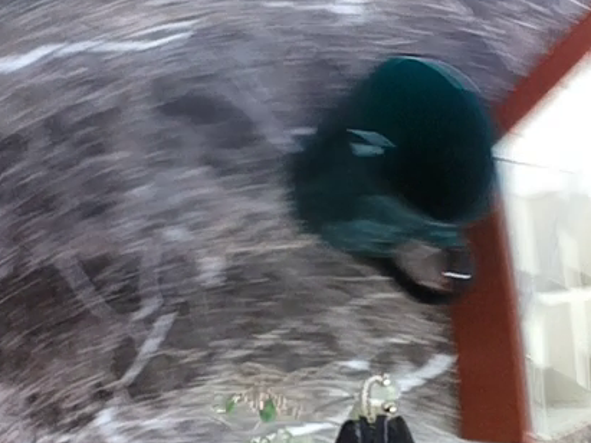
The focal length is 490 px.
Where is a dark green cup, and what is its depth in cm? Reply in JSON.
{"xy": [367, 177], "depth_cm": 20.7}
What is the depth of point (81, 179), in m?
0.22
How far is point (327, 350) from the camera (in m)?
0.26
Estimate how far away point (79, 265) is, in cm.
20.6
